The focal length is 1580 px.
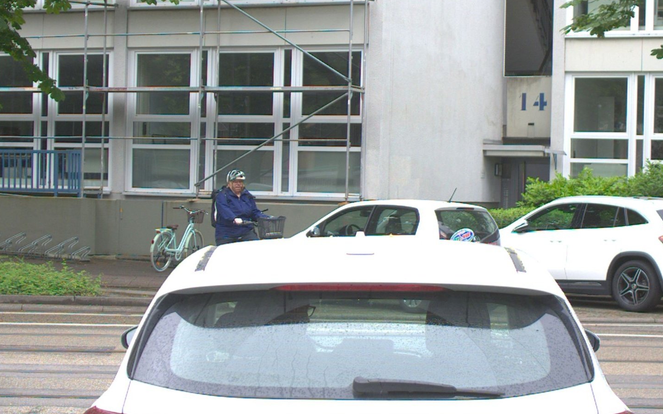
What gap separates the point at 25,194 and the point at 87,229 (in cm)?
158

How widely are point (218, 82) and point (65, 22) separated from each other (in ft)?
14.1

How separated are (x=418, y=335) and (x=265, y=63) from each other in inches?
1240

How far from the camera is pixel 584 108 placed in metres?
35.5

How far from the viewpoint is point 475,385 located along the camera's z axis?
4091mm

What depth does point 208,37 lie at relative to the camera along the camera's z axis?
3124 cm

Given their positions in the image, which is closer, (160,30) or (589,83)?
(160,30)

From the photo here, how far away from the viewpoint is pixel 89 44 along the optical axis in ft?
106

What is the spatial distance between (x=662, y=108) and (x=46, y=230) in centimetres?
1368

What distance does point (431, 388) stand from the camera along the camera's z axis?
171 inches

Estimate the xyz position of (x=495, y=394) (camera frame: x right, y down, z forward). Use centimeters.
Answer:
(44, 50, 422)

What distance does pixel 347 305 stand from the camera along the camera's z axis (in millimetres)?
4387

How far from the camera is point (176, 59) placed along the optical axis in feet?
109

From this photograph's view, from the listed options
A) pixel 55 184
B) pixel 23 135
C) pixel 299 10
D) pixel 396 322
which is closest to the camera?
pixel 396 322

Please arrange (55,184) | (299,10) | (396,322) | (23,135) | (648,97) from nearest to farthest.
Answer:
(396,322), (299,10), (55,184), (648,97), (23,135)

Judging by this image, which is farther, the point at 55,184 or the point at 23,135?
the point at 23,135

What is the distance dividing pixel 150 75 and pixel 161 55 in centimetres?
66

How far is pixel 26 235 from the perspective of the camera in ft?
102

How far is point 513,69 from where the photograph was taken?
36.7 m

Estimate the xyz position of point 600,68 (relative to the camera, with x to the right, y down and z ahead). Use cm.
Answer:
(598, -307, 3523)

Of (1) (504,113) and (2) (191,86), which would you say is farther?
(1) (504,113)

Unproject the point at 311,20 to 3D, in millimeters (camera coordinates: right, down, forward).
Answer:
(-393, -3552, 30336)

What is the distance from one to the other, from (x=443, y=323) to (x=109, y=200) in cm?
2679
